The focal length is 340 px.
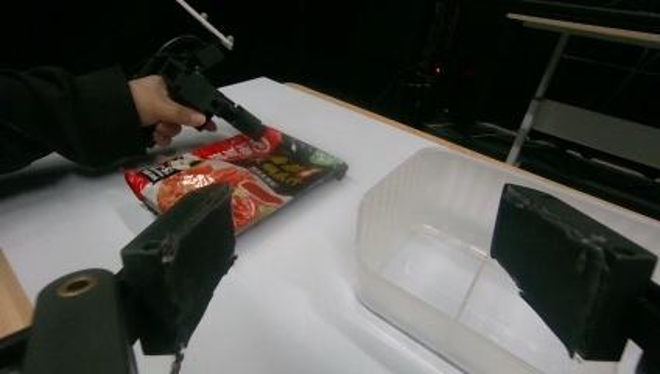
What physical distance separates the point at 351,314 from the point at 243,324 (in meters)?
0.084

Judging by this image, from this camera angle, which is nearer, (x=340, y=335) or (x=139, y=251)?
(x=139, y=251)

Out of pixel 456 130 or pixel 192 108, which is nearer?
pixel 192 108

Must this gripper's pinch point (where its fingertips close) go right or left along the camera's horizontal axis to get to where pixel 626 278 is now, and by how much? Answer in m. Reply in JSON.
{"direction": "right", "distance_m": 0.046}

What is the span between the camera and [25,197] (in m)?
0.359

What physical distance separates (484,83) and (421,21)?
0.425 m

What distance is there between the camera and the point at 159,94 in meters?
0.383

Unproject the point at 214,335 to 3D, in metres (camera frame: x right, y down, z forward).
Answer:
(-0.085, 0.109, 0.247)

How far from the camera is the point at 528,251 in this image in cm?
8.4

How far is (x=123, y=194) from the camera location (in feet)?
1.228

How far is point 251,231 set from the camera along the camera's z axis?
0.342 m

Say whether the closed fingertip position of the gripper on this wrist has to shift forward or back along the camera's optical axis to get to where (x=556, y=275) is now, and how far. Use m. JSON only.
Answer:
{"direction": "back", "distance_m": 0.037}

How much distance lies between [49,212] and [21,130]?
8.3 centimetres

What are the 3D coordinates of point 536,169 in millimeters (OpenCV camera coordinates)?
(1106, -94, 1799)

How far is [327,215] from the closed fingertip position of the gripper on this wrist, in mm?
260

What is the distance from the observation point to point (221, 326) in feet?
0.833

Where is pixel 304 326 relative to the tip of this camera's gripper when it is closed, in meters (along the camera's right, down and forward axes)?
(-0.028, 0.101, 0.147)

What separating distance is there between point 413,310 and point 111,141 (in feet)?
1.164

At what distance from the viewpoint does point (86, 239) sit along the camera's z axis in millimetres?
316

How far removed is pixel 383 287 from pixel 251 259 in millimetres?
131

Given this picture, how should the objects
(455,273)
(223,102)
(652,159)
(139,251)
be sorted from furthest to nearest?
(652,159), (223,102), (455,273), (139,251)

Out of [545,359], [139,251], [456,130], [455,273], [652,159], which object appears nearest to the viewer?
[139,251]

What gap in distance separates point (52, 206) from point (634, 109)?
2101 mm

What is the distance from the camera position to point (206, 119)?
0.414m

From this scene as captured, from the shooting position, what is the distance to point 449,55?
2.116m

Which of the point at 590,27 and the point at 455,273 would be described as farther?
the point at 590,27

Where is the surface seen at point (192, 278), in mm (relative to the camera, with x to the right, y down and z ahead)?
(-29, 20, 72)
